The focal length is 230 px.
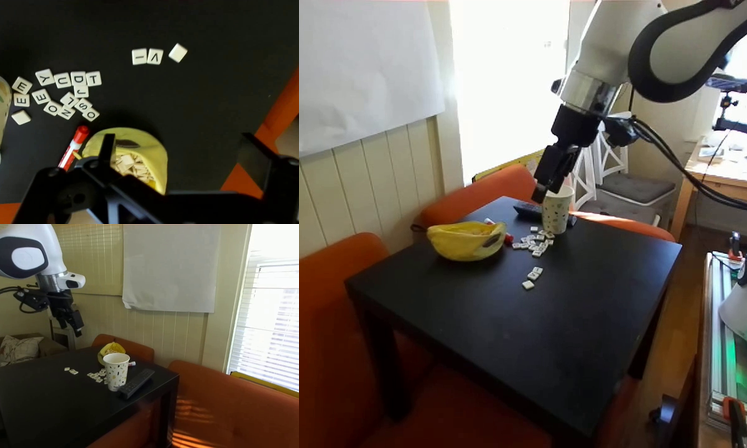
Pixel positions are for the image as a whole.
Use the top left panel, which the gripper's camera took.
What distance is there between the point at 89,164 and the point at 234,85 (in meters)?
0.305

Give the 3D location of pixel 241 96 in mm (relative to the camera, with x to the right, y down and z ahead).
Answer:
(148, -25, 380)

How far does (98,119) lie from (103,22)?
145mm

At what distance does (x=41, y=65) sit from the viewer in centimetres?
27.7

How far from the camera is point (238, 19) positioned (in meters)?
0.299

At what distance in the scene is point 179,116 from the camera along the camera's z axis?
378 millimetres

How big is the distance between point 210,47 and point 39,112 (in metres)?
0.256

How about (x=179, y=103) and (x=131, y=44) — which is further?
(x=179, y=103)

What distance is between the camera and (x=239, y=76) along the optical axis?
0.355 metres

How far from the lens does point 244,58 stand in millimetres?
337

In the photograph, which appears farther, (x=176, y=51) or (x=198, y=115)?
(x=198, y=115)

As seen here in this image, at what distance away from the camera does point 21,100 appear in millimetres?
296

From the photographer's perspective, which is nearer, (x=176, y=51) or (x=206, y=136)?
(x=176, y=51)

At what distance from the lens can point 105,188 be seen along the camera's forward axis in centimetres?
9.5

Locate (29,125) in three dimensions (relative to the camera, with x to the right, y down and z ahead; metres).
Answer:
(-0.177, 0.019, 0.325)

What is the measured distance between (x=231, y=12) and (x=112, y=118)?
8.50 inches

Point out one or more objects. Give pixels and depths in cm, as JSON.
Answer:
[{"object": "red marker", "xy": [69, 154], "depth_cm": 35.2}, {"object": "yellow pouch", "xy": [154, 144], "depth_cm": 36.1}]

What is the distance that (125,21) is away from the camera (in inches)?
10.53
